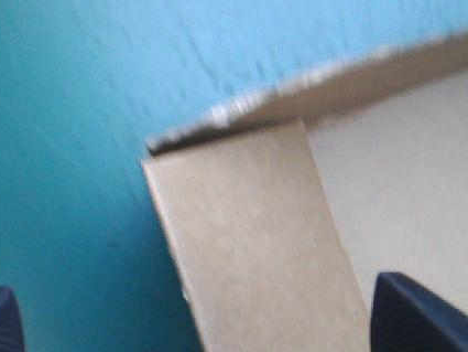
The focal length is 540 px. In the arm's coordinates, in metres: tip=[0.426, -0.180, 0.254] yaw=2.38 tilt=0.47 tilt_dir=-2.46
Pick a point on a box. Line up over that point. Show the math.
Box: pixel (399, 159)
Where the gripper would land: (174, 269)
Gap right in the picture ≈ 0.117 m
Gap up in the picture ≈ 0.055 m
Picture right, in the arm's axes = (cos(yaw), sin(yaw)) = (cos(2.38), sin(2.38)) = (-0.724, 0.690)
Picture up, in the arm's axes = (-sin(yaw), cos(yaw)) = (-0.690, -0.724)
Move = gap right · picture right + gap up · picture up = 0.117 · (-0.724, 0.690) + 0.055 · (-0.690, -0.724) = (-0.123, 0.041) m
Target = tip + move = (0.426, -0.180) + (-0.123, 0.041) = (0.303, -0.139) m
Length of the move = √((-0.123)² + 0.041²) = 0.130 m
Lined up to begin with (within 0.02 m)? 0.130 ≥ 0.02, so no
